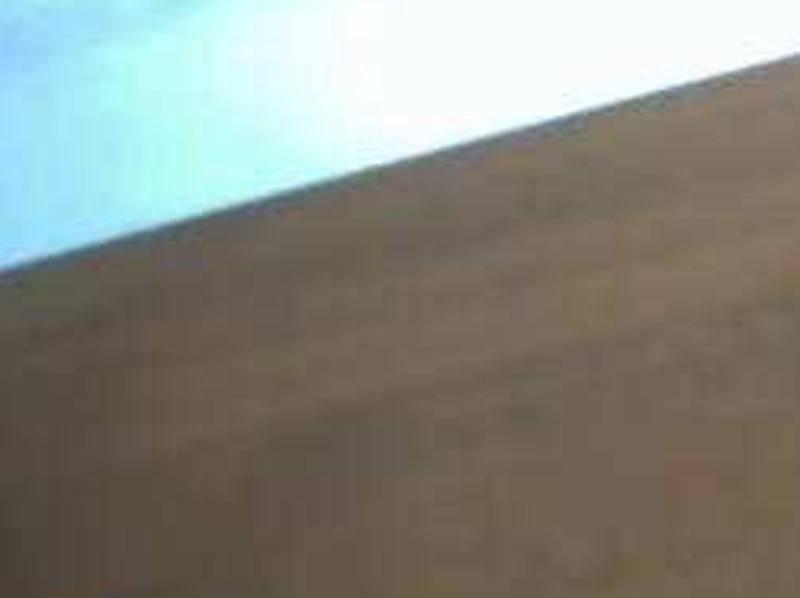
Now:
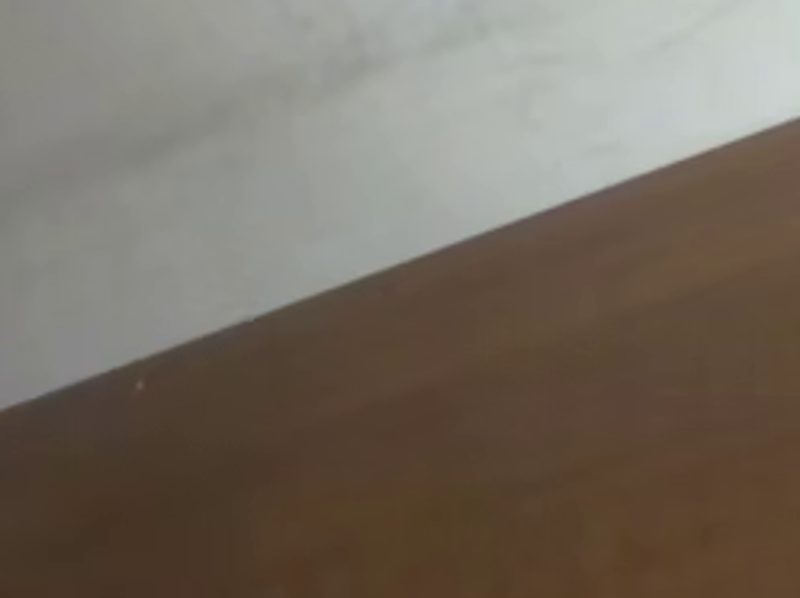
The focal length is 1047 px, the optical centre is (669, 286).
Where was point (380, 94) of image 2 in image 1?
[202, 32]
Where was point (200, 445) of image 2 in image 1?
[14, 463]
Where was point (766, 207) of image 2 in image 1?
[671, 222]
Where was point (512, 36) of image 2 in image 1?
out of view
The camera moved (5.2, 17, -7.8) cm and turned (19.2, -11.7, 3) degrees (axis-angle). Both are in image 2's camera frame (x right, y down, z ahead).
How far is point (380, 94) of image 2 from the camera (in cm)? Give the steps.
Same point in image 1: (202, 32)
Lens distortion: small
Without the rotation = (202, 32) rotated by (-19.2, 11.7, -3) degrees = (445, 411)
Shift in y = 411 - 94 = 317 px
Pixels from centre = 411 - 286 = 125 px
Depth = (focal length · move down - pixels from centre · move ahead) / shift = (1047 · 17 - 125 · (-7.8)) / 317 = (17799 - (-975)) / 317 = 18774 / 317 = 59.2 cm
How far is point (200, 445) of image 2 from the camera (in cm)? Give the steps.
Same point in image 1: (14, 463)
Lens distortion: small
Without the rotation = (14, 463) rotated by (-19.2, 11.7, -3) degrees = (243, 852)
Shift in y = 852 - 445 = 407 px
Pixels from centre = 852 - 286 = 566 px
Depth = (focal length · move down - pixels from centre · move ahead) / shift = (1047 · 17 - 566 · (-7.8)) / 407 = (17799 - (-4414.8)) / 407 = 22213.8 / 407 = 54.6 cm
